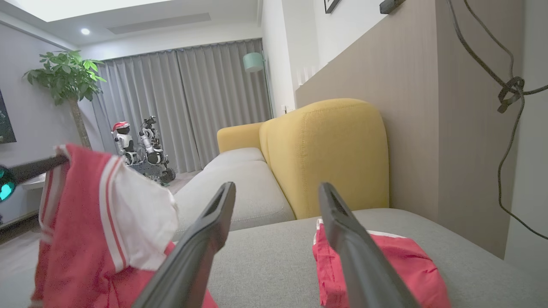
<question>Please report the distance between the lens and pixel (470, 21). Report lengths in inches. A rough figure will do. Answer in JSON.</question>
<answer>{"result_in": 18}</answer>
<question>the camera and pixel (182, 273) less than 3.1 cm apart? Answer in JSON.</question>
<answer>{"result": false}</answer>
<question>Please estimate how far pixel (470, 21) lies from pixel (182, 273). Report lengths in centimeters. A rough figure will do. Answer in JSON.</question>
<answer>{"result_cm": 70}</answer>
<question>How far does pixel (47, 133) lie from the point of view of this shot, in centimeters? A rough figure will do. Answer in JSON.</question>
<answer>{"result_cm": 251}</answer>
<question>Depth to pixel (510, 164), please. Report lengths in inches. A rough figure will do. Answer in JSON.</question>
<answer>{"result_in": 21}</answer>
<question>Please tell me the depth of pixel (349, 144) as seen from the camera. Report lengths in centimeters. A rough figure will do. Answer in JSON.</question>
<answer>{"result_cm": 64}</answer>
